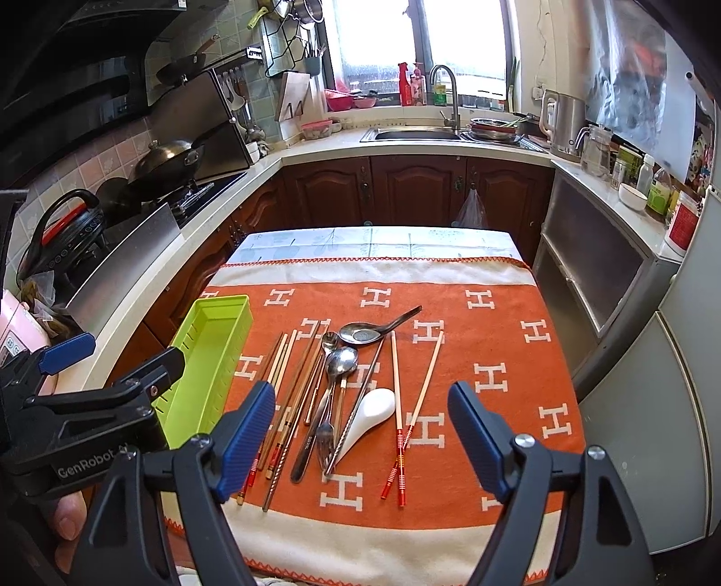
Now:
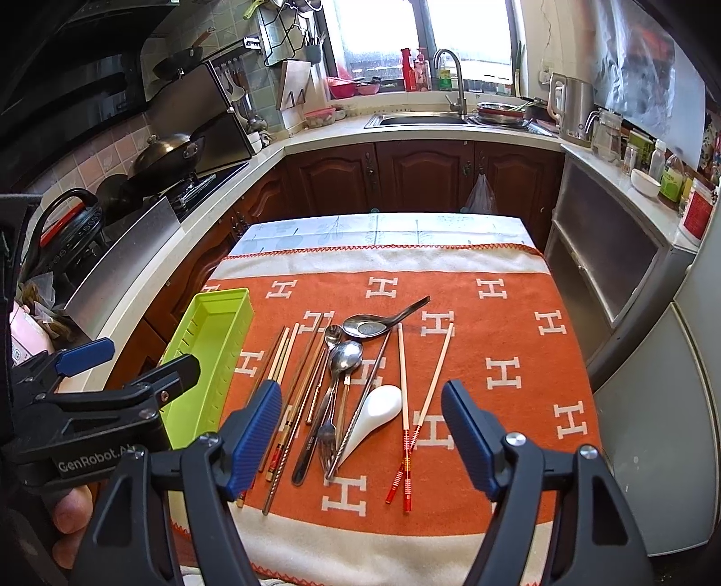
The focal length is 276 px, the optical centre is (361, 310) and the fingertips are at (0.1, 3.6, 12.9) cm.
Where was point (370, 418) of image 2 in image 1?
[365, 418]
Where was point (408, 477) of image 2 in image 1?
[401, 473]
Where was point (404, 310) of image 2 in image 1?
[397, 319]
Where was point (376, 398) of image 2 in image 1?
[370, 400]
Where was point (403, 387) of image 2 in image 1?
[396, 390]
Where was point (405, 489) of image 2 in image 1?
[400, 484]
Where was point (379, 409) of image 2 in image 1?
[374, 411]
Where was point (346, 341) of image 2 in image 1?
[342, 347]
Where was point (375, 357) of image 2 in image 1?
[369, 362]
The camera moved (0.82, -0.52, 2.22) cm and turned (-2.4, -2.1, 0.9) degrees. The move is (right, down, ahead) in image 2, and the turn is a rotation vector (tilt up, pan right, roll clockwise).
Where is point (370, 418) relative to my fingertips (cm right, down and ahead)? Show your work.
Same point in image 1: (365, 418)
Lens distortion: small
Corrected for the turn = (365, 418) rotated by (2.4, 2.1, -0.9) degrees = (377, 405)
Disparity in y = 405 - 418 = -13 px
Pixels from centre = 405 - 310 = 95 px
Depth = (focal length * move down - pixels from centre * move ahead) / disparity = (276 * (-0.52) - 95 * 2.22) / (-13) = (-143.52 - 210.9) / (-13) = -354.42 / (-13) = 27.3 cm
Right of the camera ~ 0.9 cm
Down from the camera ~ 11.2 cm
Offset = (right, down, depth) - fingertips = (0.9, 11.2, 27.3) - (0.1, 3.6, 12.9) = (0.8, 7.6, 14.4) cm
Between the fingers? no
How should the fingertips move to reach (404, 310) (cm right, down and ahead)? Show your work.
Same point in image 1: (397, 319)
Lens distortion: small
Corrected for the turn = (397, 319) rotated by (2.4, 2.1, -0.9) degrees = (407, 307)
Disparity in x = 407 - 404 = 3 px, too small to triangulate
Estimated depth ~ 36.0 cm
Right of the camera = (x - centre x) * depth / focal length = (404 - 361) * 36.0 / 276 = 5.6 cm
Down from the camera = (y - centre y) * depth / focal length = (310 - 310) * 36.0 / 276 = 0.0 cm
Offset = (right, down, depth) - fingertips = (5.6, 0.0, 36.0) - (0.1, 3.6, 12.9) = (5.5, -3.6, 23.1) cm
Between the fingers? no
